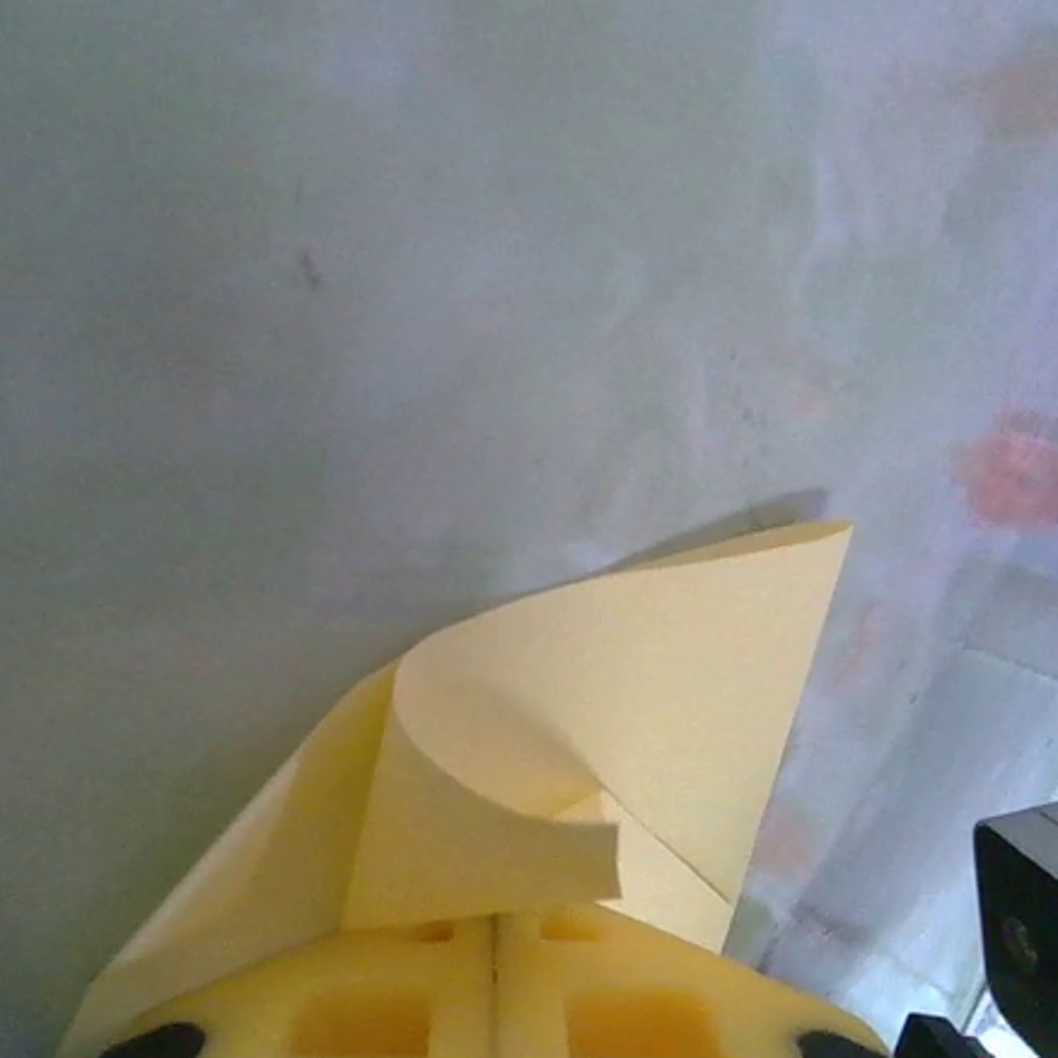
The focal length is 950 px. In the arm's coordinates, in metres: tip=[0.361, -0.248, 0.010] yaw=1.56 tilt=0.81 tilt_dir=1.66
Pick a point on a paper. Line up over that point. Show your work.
Paper: at (677, 667)
Where the gripper would land: (494, 868)
Offset right in the image: about 0.024 m
Offset up in the image: about 0.015 m
Image right, in the arm's axes = (cos(yaw), sin(yaw)) = (cos(1.56), sin(1.56)) = (0.011, 1.000)
Image up, in the arm's axes = (-sin(yaw), cos(yaw)) = (-1.000, 0.011)
Move = offset right * image right + offset up * image up = 0.024 * (0.011, 1.000) + 0.015 * (-1.000, 0.011) = (-0.015, 0.024) m
Goal = tip + move = (0.361, -0.248) + (-0.015, 0.024) = (0.346, -0.224) m
Distance to move = sqrt((-0.015)^2 + 0.024^2) = 0.028 m
Already lined up (within 0.02 m)? 0.028 >= 0.02, so no
